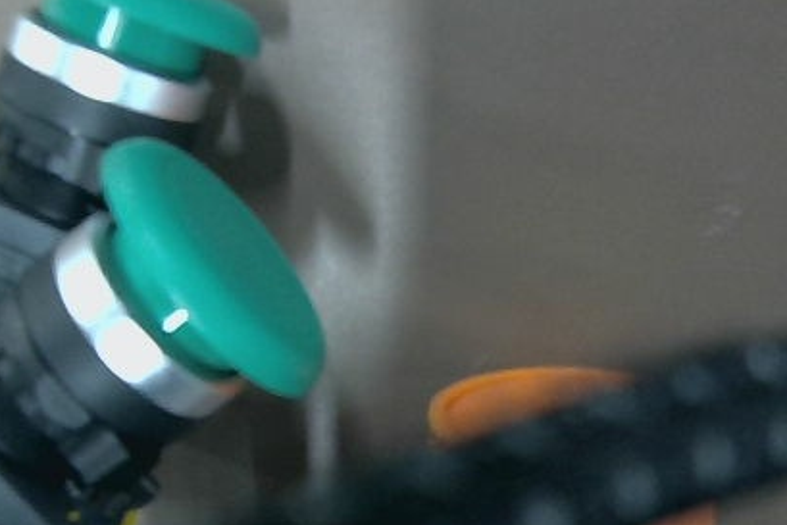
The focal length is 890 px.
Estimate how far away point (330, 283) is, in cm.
16.1
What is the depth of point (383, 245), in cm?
15.9
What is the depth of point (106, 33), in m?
0.127
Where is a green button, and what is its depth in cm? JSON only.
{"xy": [203, 275], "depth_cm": 10.4}
